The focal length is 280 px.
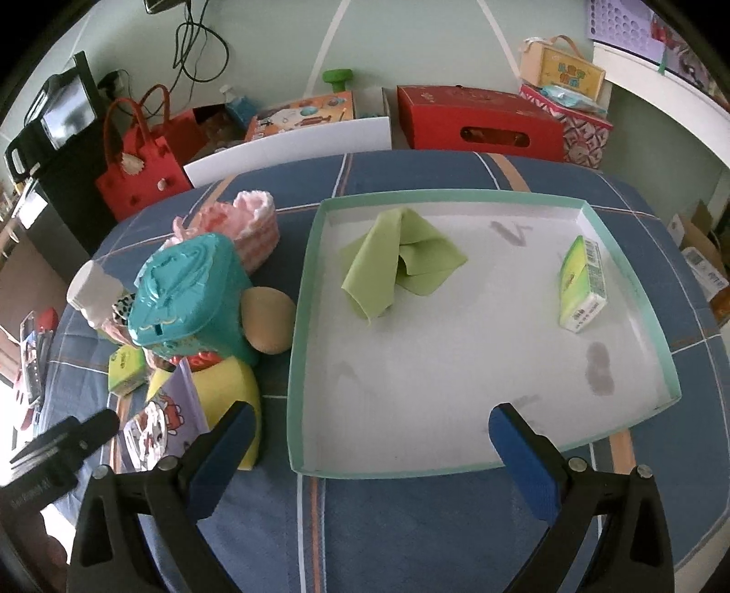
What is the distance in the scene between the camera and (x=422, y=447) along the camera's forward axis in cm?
15.7

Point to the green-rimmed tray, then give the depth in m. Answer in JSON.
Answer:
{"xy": [299, 319], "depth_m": 0.184}

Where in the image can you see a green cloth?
(402,260)

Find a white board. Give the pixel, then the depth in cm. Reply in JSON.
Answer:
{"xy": [292, 146], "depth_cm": 39.7}

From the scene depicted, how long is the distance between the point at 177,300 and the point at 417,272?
17.5 centimetres

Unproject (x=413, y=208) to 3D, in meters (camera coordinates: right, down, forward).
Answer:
(0.043, -0.111, 0.257)

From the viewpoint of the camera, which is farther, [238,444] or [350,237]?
[350,237]

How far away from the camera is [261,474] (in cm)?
15.7

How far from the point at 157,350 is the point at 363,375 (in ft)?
0.474

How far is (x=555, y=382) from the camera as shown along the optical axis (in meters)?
0.164

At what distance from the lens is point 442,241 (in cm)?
21.7

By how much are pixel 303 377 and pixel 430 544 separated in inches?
5.23

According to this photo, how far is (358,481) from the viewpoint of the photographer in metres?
0.152

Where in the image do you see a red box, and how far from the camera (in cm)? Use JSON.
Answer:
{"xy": [479, 119], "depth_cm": 39.1}

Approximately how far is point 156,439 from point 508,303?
258 millimetres

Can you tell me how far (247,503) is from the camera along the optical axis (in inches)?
5.73

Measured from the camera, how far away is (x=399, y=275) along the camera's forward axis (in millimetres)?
222

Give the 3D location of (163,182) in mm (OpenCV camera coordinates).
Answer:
(-443, -301, 427)

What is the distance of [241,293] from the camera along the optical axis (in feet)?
0.587

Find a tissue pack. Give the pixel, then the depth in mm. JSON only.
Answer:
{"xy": [583, 287], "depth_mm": 152}

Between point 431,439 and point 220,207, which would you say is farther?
point 220,207

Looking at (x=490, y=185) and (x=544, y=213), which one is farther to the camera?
(x=490, y=185)
